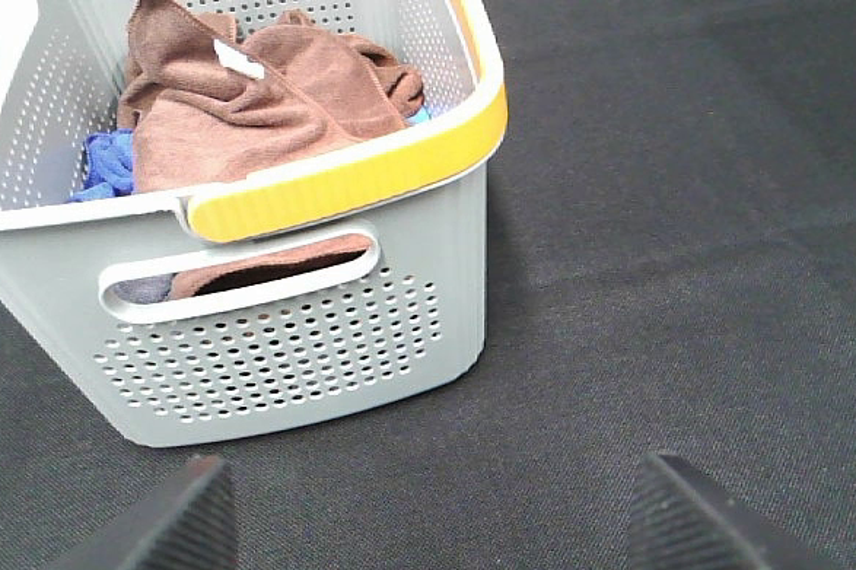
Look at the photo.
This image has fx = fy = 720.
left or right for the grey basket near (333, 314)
Left
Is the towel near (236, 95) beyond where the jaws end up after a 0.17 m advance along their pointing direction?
Yep
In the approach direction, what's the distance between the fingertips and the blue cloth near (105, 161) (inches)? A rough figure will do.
15 in
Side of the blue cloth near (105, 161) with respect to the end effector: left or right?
Left
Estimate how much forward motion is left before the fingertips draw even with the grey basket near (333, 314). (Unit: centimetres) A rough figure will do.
23 cm
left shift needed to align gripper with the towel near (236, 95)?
Yep
